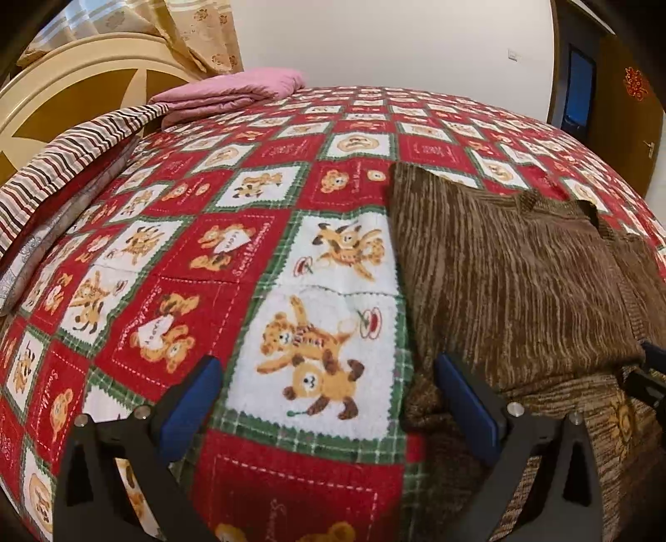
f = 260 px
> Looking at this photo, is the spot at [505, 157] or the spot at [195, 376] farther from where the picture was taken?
the spot at [505, 157]
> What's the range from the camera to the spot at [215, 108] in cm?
around 61.1 centimeters
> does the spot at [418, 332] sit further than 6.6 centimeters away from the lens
yep
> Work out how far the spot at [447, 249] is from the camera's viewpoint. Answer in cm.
around 13.8 centimeters
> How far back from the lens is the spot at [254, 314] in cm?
around 13.2 centimeters
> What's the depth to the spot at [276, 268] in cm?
around 15.5 centimeters
